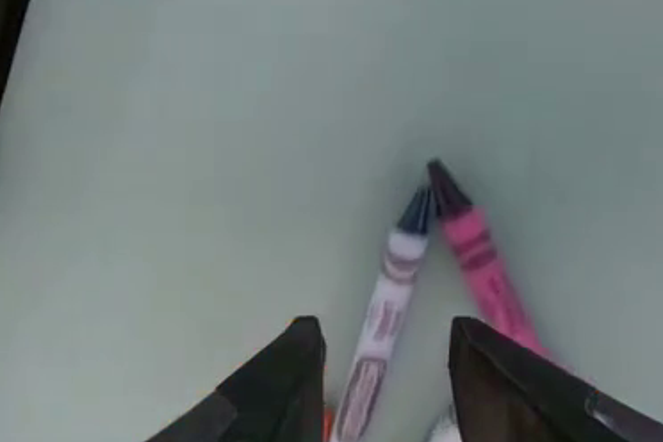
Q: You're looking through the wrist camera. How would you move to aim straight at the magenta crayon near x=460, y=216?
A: 0.8 inches to the right / 0.6 inches up
